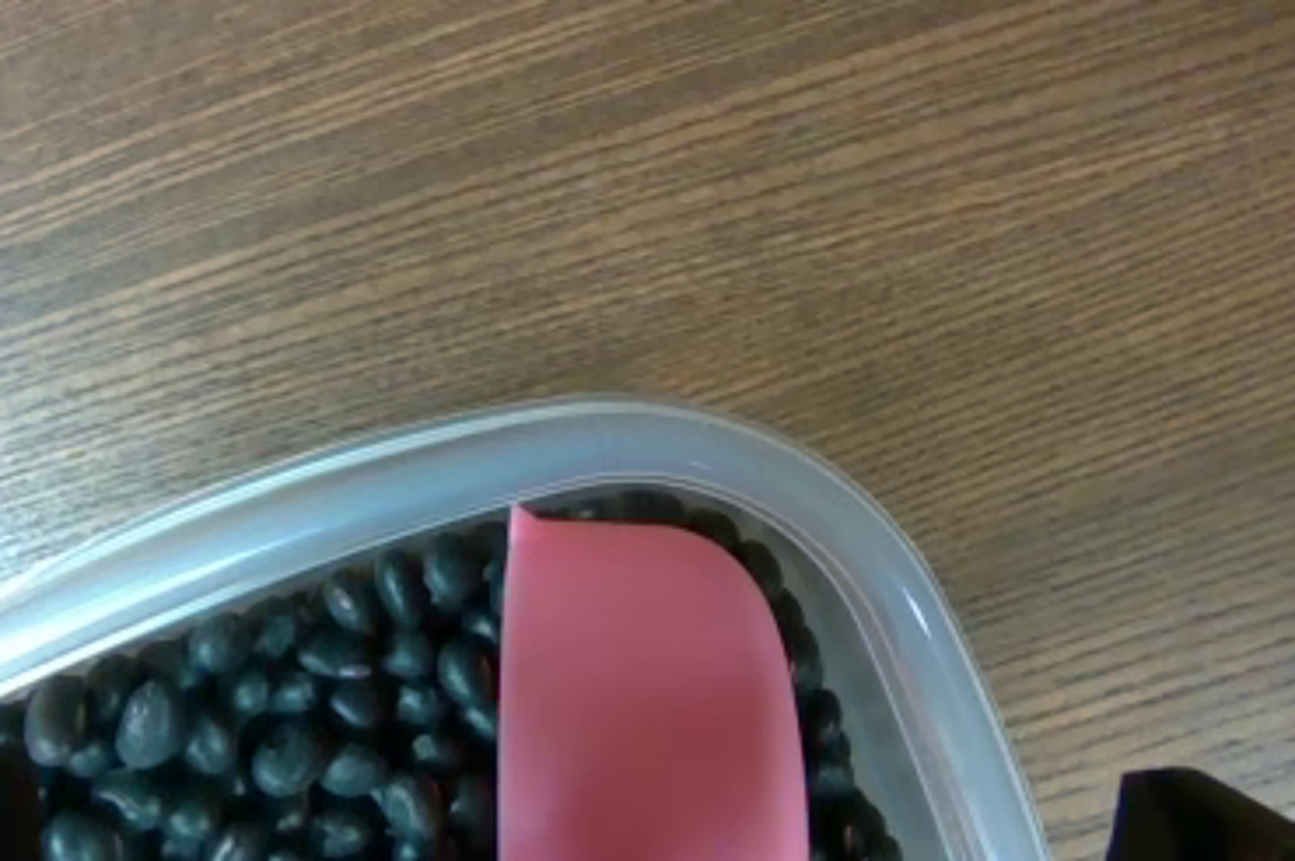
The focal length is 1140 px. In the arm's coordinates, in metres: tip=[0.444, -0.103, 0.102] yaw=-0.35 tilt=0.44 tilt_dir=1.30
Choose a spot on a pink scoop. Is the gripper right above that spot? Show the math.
Pink scoop: pixel (652, 757)
Where the gripper would land: (602, 706)
Error right in the picture ~ 0.006 m
Error up in the picture ~ -0.006 m
Picture right, in the arm's axes = (cos(yaw), sin(yaw)) = (cos(-0.35), sin(-0.35)) = (0.939, -0.343)
Picture up, in the arm's axes = (-sin(yaw), cos(yaw)) = (0.343, 0.939)
Move = error right * picture right + error up * picture up = 0.006 * (0.939, -0.343) + (-0.006) * (0.343, 0.939) = (0.004, -0.008) m
New position = tip + move = (0.444, -0.103) + (0.004, -0.008) = (0.448, -0.111) m
Distance to move = sqrt(0.004**2 + (-0.008)**2) = 0.009 m
Lined up (within 0.02 m)? 0.009 < 0.02, so yes
